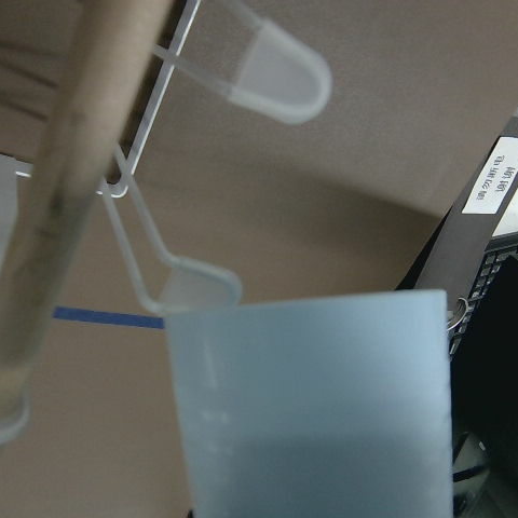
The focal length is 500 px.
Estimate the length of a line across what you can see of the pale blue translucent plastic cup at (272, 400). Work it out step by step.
Actual size ~ 6.4 cm
Edges: (175, 400), (449, 400)
Apparent size = 449 - 175 = 274 px
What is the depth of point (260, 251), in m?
0.36
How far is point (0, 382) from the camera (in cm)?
11.8
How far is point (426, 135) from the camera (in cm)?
36.4
